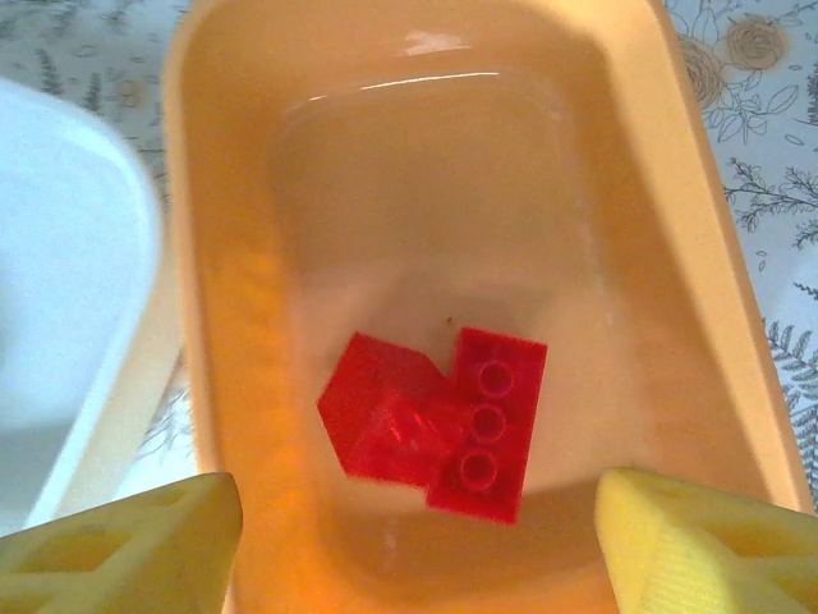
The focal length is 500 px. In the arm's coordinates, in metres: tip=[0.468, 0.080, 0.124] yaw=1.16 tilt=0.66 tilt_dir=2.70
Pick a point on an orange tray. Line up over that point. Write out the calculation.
Orange tray: at (404, 173)
Where the gripper would land: (411, 462)
Error right in the image ≈ -0.001 m
Error up in the image ≈ 0.116 m
Image right, in the arm's axes = (cos(yaw), sin(yaw)) = (cos(1.16), sin(1.16)) = (0.399, 0.917)
Image up, in the arm's axes = (-sin(yaw), cos(yaw)) = (-0.917, 0.399)
Move = error right × image right + error up × image up = -0.001 × (0.399, 0.917) + 0.116 × (-0.917, 0.399) = (-0.107, 0.045) m
Goal = tip + move = (0.468, 0.080) + (-0.107, 0.045) = (0.361, 0.125) m
Length of the move = √((-0.107)² + 0.045²) = 0.116 m
Lined up to begin with (within 0.02 m)? 0.116 ≥ 0.02, so no
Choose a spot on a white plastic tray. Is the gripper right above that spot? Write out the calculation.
White plastic tray: at (81, 223)
Where the gripper would land: (411, 462)
Error right in the image ≈ -0.136 m
Error up in the image ≈ 0.096 m
Image right, in the arm's axes = (cos(yaw), sin(yaw)) = (cos(1.16), sin(1.16)) = (0.399, 0.917)
Image up, in the arm's axes = (-sin(yaw), cos(yaw)) = (-0.917, 0.399)
Move = error right × image right + error up × image up = -0.136 × (0.399, 0.917) + 0.096 × (-0.917, 0.399) = (-0.142, -0.086) m
Goal = tip + move = (0.468, 0.080) + (-0.142, -0.086) = (0.326, -0.006) m
Length of the move = √((-0.142)² + (-0.086)²) = 0.166 m
Lined up (within 0.02 m)? 0.166 ≥ 0.02, so no
